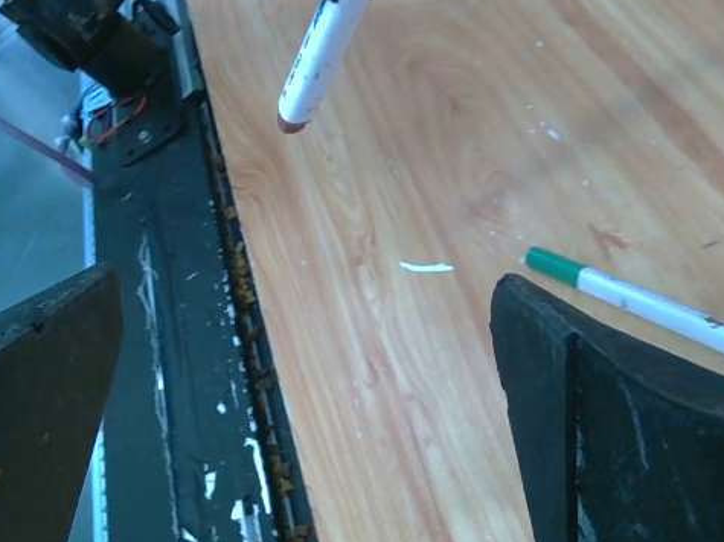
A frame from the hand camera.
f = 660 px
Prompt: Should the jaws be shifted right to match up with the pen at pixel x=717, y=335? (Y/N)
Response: Y

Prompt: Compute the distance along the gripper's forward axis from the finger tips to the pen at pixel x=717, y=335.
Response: 5.5 cm

